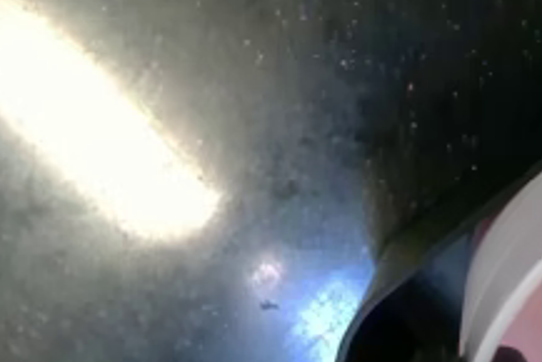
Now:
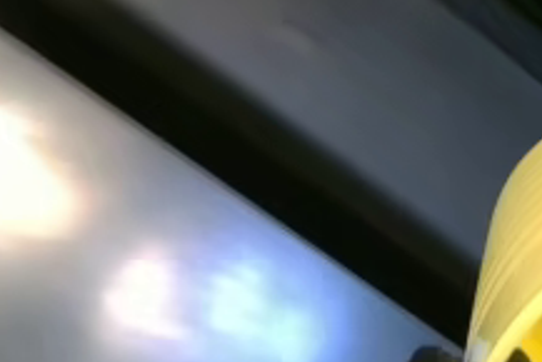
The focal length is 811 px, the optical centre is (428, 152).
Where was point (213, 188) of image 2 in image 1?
out of view
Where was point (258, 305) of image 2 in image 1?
out of view
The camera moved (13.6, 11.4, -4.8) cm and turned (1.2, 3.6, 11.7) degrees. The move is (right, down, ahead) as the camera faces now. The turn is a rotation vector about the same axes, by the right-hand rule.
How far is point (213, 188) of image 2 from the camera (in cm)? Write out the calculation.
In image 1: out of view, so can't triangulate
Estimated depth: about 25.6 cm
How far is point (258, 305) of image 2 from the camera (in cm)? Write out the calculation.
In image 1: out of view, so can't triangulate
Estimated depth: about 26.6 cm
